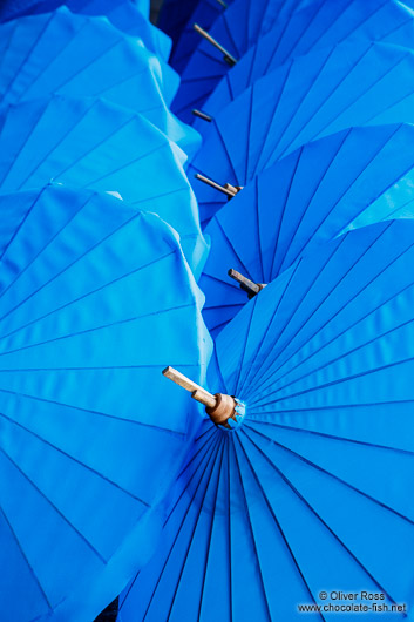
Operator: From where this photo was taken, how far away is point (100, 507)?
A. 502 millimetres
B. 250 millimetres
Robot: A. 502 millimetres
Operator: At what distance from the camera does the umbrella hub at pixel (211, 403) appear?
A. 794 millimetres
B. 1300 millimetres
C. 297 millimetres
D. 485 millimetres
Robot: D. 485 millimetres
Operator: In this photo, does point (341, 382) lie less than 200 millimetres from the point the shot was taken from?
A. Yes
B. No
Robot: B. No
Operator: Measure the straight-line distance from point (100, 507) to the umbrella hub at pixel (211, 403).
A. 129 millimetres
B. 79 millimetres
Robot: B. 79 millimetres
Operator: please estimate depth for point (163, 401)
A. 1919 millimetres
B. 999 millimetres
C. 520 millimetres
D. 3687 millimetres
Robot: C. 520 millimetres
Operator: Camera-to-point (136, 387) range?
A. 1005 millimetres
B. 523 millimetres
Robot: B. 523 millimetres
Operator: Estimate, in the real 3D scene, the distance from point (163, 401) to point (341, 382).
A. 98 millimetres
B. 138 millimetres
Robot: A. 98 millimetres
